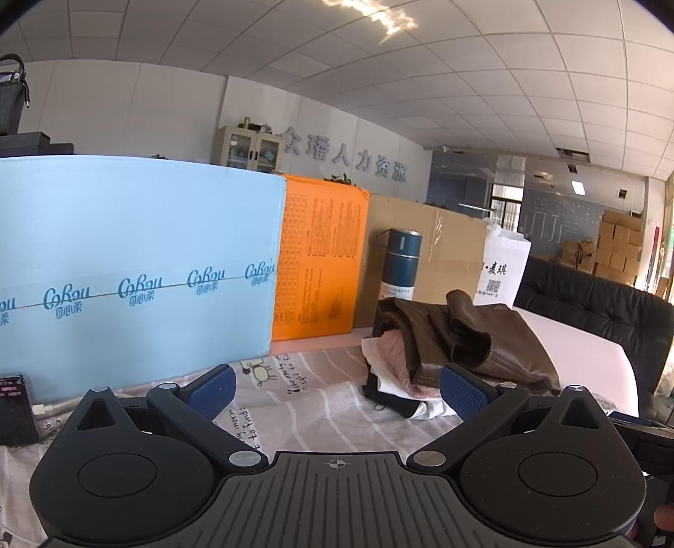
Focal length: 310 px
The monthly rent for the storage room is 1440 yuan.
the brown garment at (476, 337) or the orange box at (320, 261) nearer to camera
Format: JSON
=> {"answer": "brown garment"}
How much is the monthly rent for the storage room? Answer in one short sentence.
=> The monthly rent is 1440 yuan.
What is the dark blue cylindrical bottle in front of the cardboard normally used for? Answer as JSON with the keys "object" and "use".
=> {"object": "dark blue bottle", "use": "holding drinks"}
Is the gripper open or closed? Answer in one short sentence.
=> The gripper is open.
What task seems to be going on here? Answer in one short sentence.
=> The gripper seems to be used for handling or tidying the pile of clothes.
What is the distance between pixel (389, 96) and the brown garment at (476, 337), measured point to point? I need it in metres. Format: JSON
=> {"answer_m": 4.220}
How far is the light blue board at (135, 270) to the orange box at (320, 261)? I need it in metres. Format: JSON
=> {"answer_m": 0.330}
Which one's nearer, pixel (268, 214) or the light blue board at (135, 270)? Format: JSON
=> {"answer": "light blue board at (135, 270)"}
